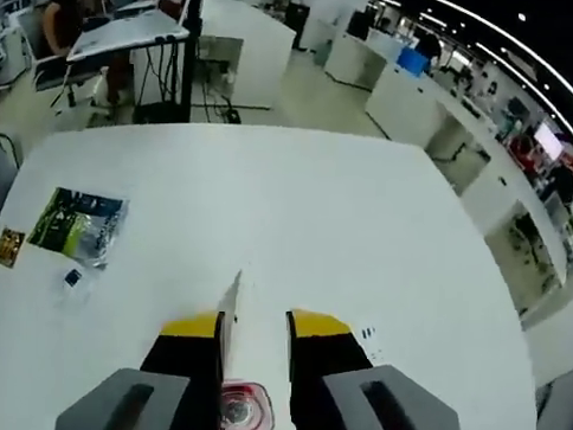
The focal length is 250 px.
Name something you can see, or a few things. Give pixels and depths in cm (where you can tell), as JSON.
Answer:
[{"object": "tube", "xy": [246, 338], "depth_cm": 28.4}, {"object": "red cap", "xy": [244, 411]}]

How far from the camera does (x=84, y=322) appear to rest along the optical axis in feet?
0.699

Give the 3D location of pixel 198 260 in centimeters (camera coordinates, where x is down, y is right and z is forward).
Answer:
(6.3, -12.0, 32.6)

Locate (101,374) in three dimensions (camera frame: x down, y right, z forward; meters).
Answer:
(0.193, -0.205, 0.186)

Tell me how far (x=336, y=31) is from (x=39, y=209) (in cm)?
398.5

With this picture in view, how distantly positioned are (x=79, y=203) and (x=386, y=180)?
2.158 feet

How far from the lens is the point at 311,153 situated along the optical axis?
1.832ft

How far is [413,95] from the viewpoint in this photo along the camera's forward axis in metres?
2.101

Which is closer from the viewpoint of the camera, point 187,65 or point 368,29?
point 187,65

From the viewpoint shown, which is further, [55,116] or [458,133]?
[458,133]

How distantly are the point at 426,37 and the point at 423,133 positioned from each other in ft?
9.513

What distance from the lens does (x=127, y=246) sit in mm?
297

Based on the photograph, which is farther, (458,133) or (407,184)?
(458,133)

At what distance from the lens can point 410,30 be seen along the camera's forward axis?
3395 mm

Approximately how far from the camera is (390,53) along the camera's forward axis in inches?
95.16

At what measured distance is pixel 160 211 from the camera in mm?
349

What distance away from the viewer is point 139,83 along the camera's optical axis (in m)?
1.458

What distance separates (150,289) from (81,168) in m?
0.274
